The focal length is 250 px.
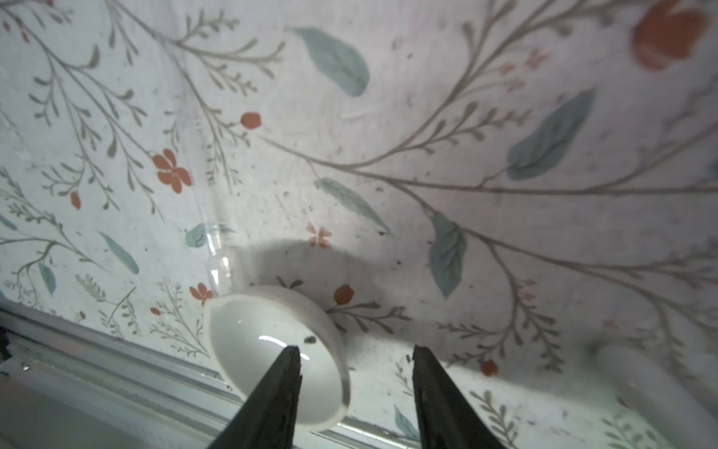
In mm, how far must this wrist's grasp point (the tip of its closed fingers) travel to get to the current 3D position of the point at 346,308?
19

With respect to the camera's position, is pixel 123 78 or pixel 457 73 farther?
pixel 123 78

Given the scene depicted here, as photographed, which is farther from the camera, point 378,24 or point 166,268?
point 166,268

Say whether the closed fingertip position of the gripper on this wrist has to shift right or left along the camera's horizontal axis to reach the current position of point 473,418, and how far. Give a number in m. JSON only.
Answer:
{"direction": "right", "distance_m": 0.030}

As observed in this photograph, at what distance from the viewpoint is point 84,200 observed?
5.20 inches

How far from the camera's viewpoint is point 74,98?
0.353ft

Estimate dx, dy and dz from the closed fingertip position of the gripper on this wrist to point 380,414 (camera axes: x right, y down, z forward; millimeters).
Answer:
(13, 41, 31)

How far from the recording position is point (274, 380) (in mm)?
74

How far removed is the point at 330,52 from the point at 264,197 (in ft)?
0.174

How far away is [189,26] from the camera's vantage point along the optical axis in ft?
0.267

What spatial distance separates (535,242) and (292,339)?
10.1 centimetres

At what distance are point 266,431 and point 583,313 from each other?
97 millimetres

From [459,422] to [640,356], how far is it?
61 mm

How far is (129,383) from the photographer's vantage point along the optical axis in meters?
0.204

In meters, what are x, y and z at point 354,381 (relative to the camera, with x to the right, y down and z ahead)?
(-0.001, 0.074, 0.122)

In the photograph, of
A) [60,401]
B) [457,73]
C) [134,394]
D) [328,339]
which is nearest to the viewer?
[457,73]

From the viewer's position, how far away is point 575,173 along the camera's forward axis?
6.6cm

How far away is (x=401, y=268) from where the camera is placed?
0.091m

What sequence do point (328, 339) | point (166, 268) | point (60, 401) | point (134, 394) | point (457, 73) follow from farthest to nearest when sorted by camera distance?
1. point (60, 401)
2. point (134, 394)
3. point (166, 268)
4. point (328, 339)
5. point (457, 73)

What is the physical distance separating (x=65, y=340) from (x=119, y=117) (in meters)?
0.227

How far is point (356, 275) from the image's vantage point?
0.098m

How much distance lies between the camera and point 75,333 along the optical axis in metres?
0.199

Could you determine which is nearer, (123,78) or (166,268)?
(123,78)

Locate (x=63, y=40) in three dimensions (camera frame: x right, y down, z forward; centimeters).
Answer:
(-11.5, -6.5, 9.8)

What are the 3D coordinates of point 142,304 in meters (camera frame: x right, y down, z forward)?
(-0.131, 0.050, 0.154)

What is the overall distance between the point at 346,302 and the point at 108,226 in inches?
5.32

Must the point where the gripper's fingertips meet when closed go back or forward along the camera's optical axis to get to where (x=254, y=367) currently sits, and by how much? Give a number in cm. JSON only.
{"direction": "forward", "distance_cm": 2.0}
